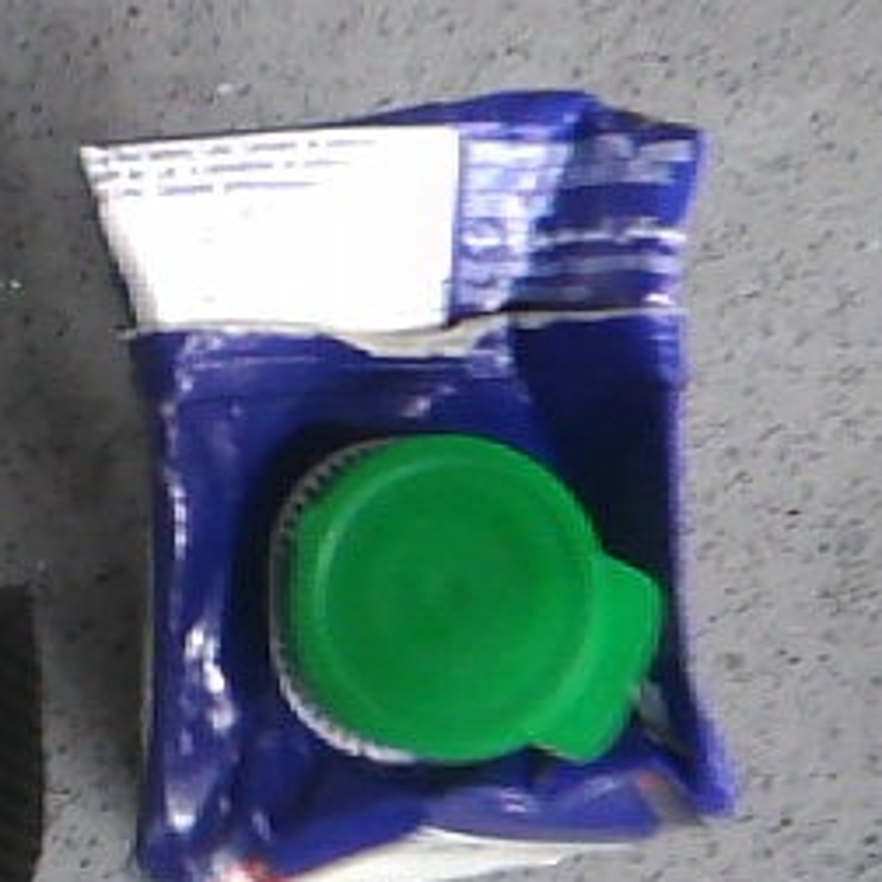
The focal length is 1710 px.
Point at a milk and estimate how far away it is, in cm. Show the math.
Pixel: (418, 491)
Edge pixels: (150, 517), (681, 476)
Size in the image = √((681 − 150)² + (517 − 476)²) = 533 px
Physical size ≈ 5.4 cm
Depth = focal length × physical size ÷ size in the image = 1710 × 5.4 ÷ 533 = 17.3 cm
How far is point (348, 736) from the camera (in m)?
0.17
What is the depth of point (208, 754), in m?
0.17
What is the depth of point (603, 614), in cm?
17.3
